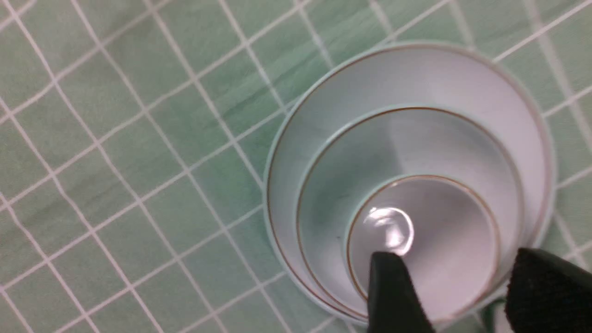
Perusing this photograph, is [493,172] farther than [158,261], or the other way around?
[158,261]

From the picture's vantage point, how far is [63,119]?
0.930ft

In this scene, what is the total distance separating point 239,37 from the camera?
27.2 cm

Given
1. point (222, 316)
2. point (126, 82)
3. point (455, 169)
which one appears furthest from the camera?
point (222, 316)

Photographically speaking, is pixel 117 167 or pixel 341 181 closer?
pixel 341 181

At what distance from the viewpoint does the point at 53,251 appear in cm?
29.6

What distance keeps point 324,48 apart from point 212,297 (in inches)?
7.39

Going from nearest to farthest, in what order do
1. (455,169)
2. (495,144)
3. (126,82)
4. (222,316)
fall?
(495,144)
(455,169)
(126,82)
(222,316)

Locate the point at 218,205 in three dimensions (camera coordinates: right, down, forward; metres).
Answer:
(-0.059, 0.021, 0.289)

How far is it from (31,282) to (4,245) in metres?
0.032

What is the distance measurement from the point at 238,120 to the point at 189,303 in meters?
0.135

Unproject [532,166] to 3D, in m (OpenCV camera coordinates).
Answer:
(0.142, -0.005, 0.263)

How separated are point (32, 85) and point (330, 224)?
0.218 m

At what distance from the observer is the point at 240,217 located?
0.290m

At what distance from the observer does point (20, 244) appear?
296 mm

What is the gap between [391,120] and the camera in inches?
9.12

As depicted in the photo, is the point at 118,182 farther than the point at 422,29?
Yes

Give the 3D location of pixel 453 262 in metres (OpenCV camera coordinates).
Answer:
(0.077, 0.046, 0.218)

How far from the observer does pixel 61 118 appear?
0.283 m

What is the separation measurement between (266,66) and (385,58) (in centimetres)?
7.7

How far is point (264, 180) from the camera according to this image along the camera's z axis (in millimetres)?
268

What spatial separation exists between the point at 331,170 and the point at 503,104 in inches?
4.44

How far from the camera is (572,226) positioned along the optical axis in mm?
287
